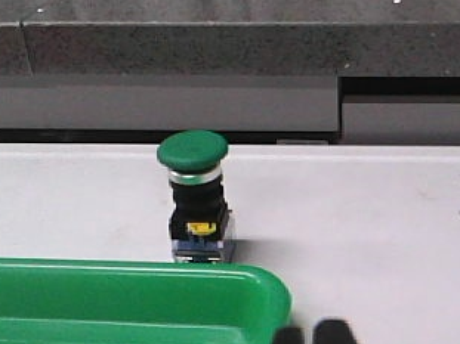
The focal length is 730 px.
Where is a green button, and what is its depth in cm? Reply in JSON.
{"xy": [188, 152], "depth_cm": 38.6}
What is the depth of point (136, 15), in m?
0.530
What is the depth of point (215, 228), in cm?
39.7
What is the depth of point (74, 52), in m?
0.527
